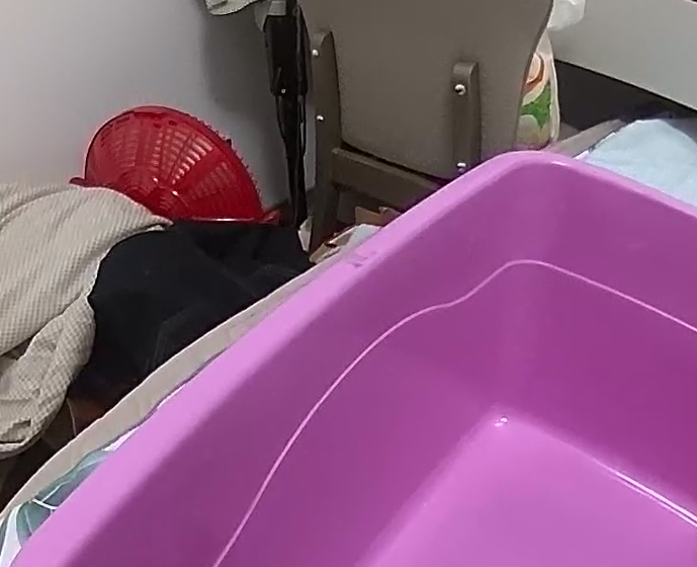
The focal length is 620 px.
[request] Find which of point [312, 170] and point [235, 293] lies farther from the camera.
[reply] point [312, 170]
[request] From this vantage point, how far off is point [598, 158] in cm?
[reply] 79.2
[request] Find the depth of point [489, 61]. Use cm.
[reply] 79.4
[request] Point [383, 31] is how far from the camera in cm?
[reply] 86.7
[request] So how far away from us is point [454, 26] in this picture in cm?
[reply] 78.3
[request] How far is point [383, 31] to point [454, 26] in cm?
[reply] 12.3
[request] In the actual world, point [312, 170] is how far from point [489, 61] in cm?
[reply] 51.7
[request] Can you tell how far point [473, 12] is from the camera in cm?
[reply] 75.1
